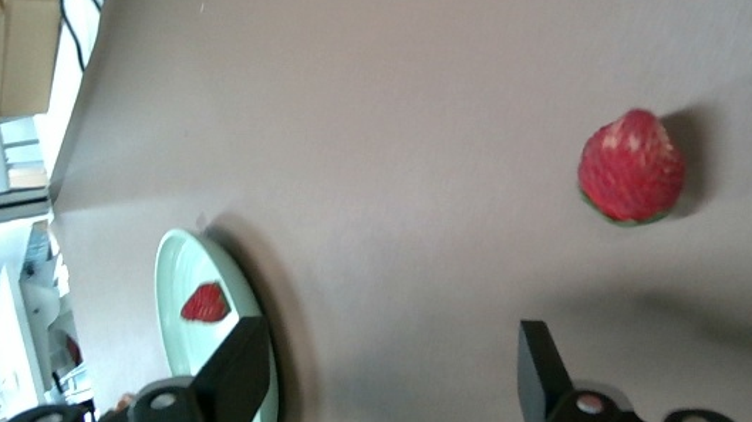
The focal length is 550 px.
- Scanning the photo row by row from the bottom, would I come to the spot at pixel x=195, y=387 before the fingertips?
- Yes.
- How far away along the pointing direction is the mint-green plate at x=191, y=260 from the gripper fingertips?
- Roughly 29.2 cm.
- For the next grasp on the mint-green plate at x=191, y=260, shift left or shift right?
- Hmm, left.
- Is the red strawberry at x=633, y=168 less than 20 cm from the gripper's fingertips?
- Yes.
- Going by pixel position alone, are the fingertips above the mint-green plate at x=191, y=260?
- No.
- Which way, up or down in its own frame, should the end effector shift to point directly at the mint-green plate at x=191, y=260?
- It's down.
